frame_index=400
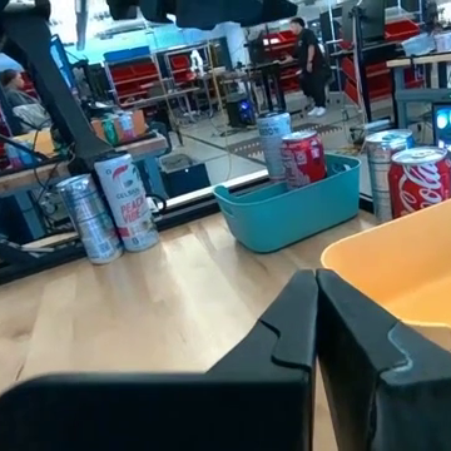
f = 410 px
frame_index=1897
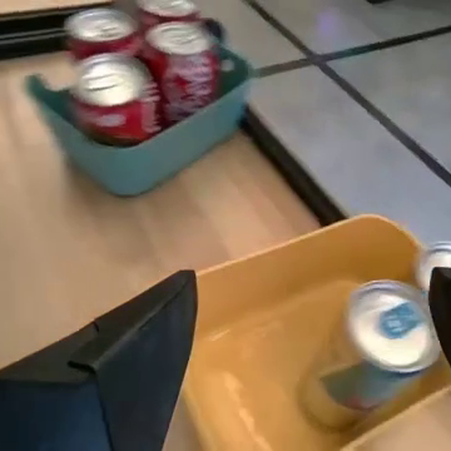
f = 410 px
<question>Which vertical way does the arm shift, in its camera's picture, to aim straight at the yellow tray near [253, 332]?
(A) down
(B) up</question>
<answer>(A)</answer>
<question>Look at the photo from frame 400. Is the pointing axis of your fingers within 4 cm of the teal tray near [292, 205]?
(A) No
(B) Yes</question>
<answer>(A)</answer>
